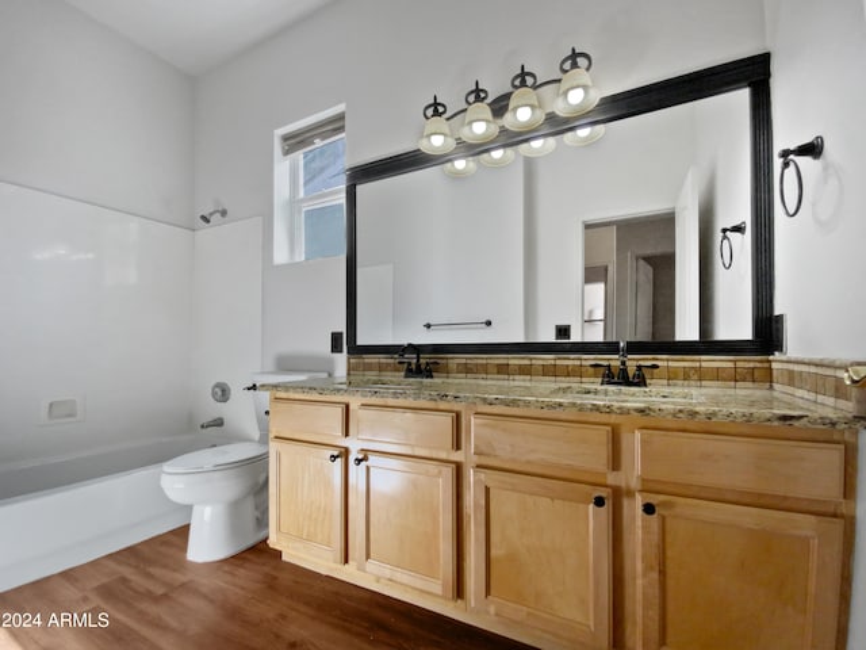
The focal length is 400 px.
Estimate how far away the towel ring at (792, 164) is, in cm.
105.5
